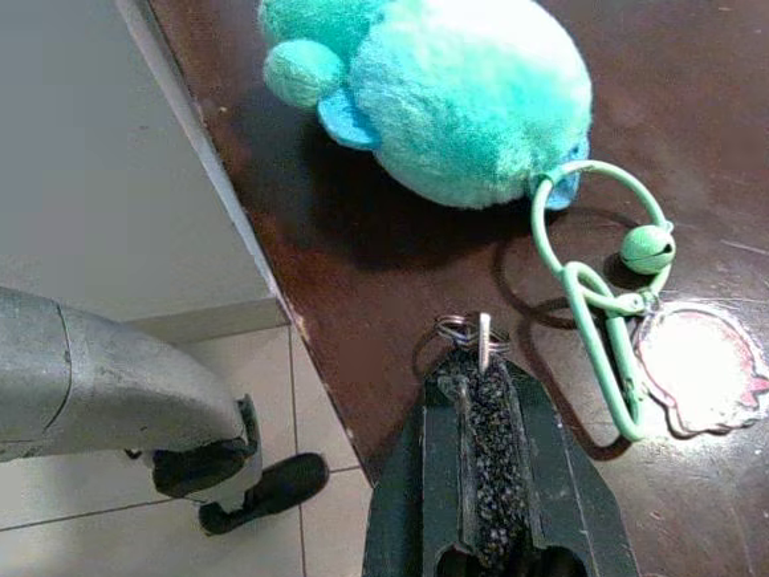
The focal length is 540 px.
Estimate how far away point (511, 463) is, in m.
0.078
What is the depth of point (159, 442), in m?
0.450
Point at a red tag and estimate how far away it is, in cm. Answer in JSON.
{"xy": [702, 368], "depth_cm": 13.9}
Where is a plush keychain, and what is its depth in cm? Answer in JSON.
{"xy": [438, 100], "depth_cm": 12.7}
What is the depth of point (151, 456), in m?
0.516
